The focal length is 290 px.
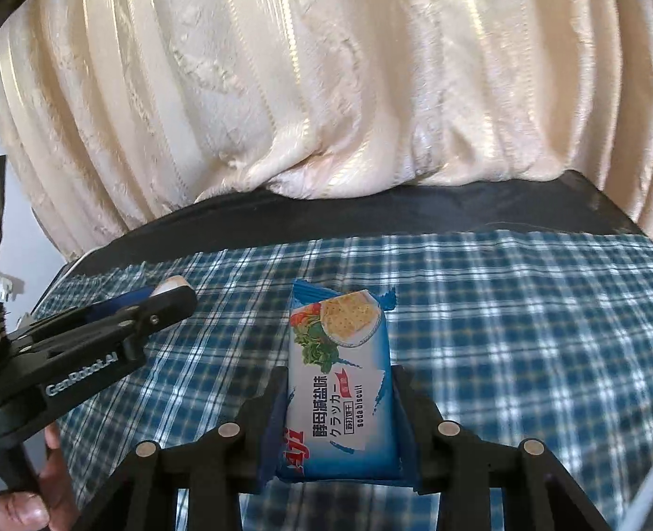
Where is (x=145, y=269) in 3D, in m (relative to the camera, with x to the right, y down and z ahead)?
(-0.258, -0.001, 0.358)

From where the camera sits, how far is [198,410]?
175mm

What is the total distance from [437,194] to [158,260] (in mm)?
385

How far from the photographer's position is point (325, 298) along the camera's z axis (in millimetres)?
133

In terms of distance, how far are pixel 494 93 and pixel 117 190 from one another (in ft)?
2.039

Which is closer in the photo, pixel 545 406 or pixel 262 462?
pixel 262 462

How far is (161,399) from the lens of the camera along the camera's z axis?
0.187 metres

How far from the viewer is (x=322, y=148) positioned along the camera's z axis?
36.4 centimetres

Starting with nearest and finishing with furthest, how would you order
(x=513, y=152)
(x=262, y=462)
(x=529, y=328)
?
(x=262, y=462) → (x=529, y=328) → (x=513, y=152)

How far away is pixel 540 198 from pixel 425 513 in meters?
0.361

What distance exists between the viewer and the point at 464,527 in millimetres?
35

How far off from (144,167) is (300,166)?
1.005 feet

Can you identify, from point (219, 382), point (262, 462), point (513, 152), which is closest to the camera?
point (262, 462)

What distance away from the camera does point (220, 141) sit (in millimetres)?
373

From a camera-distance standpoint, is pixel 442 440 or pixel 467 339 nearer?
pixel 442 440

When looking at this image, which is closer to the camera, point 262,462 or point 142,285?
point 262,462

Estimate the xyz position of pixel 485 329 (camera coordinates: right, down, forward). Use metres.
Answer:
(0.109, 0.041, 0.175)

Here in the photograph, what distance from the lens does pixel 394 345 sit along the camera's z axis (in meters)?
0.185

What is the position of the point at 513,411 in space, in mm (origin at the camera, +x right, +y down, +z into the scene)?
(108, 81, 126)

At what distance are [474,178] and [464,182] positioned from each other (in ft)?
0.051

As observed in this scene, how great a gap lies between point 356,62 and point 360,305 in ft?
1.085

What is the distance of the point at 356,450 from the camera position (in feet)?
0.273

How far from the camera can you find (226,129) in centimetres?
36.0
